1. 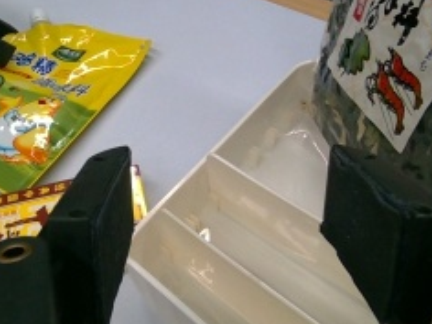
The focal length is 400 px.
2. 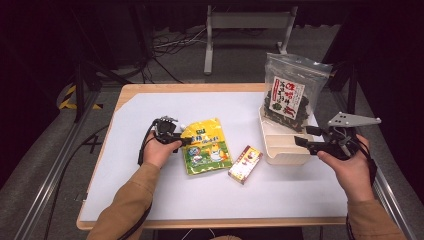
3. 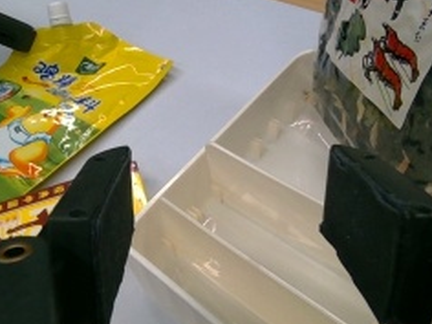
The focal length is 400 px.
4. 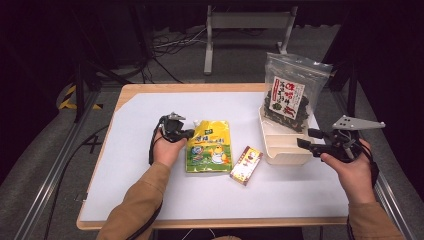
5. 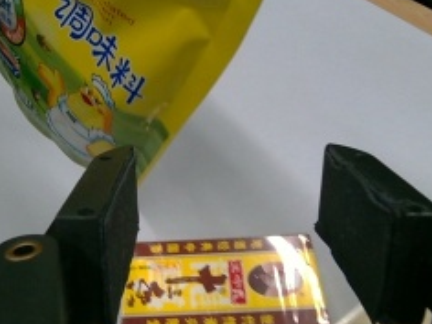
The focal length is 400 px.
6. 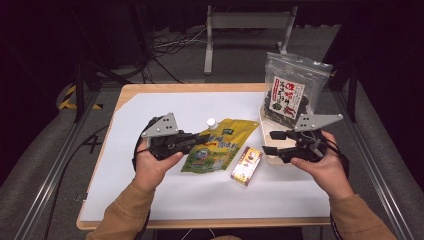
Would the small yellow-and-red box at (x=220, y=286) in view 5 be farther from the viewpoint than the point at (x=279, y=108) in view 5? no
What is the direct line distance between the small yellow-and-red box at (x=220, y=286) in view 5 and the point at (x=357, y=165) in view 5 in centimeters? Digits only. 17.4
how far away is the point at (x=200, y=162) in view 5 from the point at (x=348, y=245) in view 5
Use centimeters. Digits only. 24.7
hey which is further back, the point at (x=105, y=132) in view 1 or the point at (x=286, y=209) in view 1 point at (x=105, y=132) in view 1
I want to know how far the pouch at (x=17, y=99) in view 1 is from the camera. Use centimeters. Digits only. 33.3
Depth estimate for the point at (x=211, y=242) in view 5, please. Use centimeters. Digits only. 26.2
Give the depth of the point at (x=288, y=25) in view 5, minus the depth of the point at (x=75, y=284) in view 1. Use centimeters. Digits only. 37.6
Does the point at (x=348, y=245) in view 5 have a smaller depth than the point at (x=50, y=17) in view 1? yes
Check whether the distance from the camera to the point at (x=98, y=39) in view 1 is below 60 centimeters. yes
